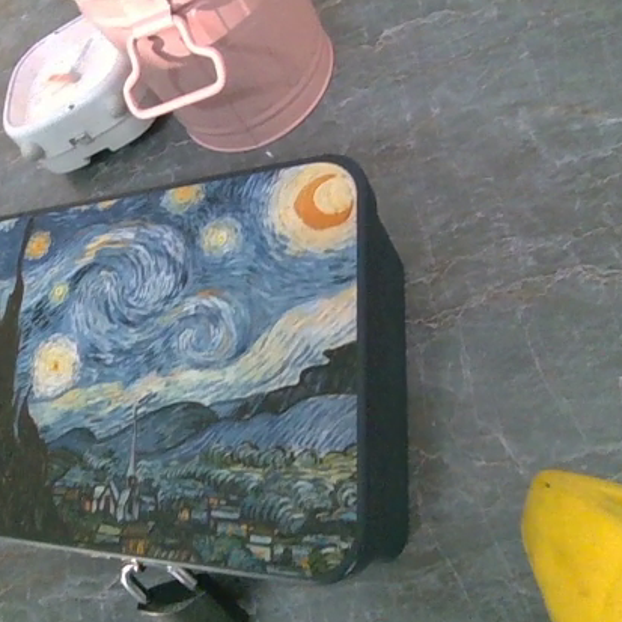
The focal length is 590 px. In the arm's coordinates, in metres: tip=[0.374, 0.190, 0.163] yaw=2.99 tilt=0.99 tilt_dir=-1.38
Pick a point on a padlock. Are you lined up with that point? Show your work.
Padlock: pixel (185, 603)
Going straight down, the gripper lands at: (356, 523)
Offset right in the image: about -0.077 m
Offset up in the image: about -0.022 m
Image right, in the arm's axes = (cos(yaw), sin(yaw)) = (cos(2.99), sin(2.99)) = (-0.989, 0.151)
Image up, in the arm's axes = (-sin(yaw), cos(yaw)) = (-0.151, -0.989)
Move = offset right * image right + offset up * image up = -0.077 * (-0.989, 0.151) + (-0.022) * (-0.151, -0.989) = (0.079, 0.010) m
Target = tip + move = (0.374, 0.190) + (0.079, 0.010) = (0.453, 0.200) m
Length of the move = sqrt(0.079^2 + 0.010^2) = 0.080 m
Lined up (within 0.02 m)? 0.080 >= 0.02, so no
